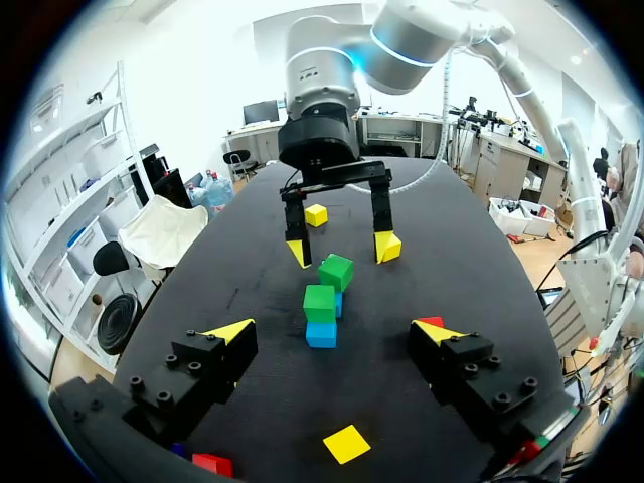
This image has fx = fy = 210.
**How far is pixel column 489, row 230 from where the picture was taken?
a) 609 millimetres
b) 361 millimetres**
b

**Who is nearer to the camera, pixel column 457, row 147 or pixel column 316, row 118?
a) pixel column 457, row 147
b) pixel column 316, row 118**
b

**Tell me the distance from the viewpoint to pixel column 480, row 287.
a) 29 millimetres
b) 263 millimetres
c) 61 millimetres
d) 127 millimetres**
b

